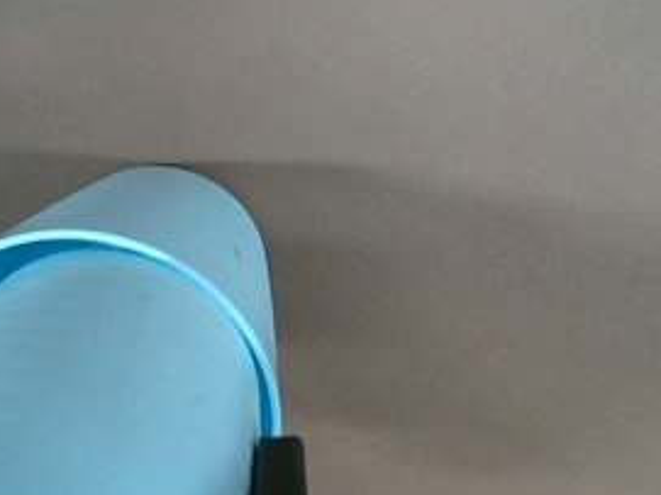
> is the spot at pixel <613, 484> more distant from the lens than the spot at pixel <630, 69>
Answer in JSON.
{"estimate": true}
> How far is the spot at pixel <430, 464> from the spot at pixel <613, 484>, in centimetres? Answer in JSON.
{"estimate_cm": 5.1}
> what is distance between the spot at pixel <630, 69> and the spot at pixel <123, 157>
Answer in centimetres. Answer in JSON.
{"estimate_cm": 13.0}
